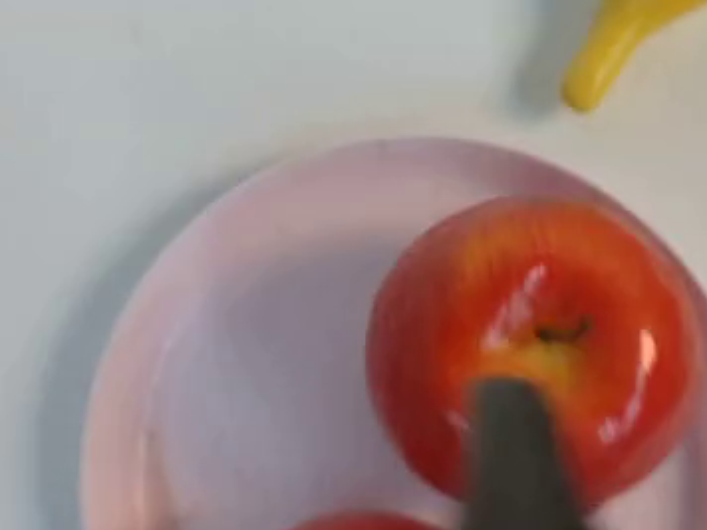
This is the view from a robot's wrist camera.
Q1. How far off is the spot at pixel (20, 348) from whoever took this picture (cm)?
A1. 36.1

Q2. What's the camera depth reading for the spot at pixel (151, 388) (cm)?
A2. 34.5

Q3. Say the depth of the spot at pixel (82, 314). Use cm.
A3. 35.7

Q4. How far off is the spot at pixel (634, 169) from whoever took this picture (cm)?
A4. 32.9

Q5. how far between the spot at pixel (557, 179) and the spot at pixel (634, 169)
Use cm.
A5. 2.2

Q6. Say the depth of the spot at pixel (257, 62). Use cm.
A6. 35.1

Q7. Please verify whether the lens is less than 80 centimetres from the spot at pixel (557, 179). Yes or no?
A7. yes

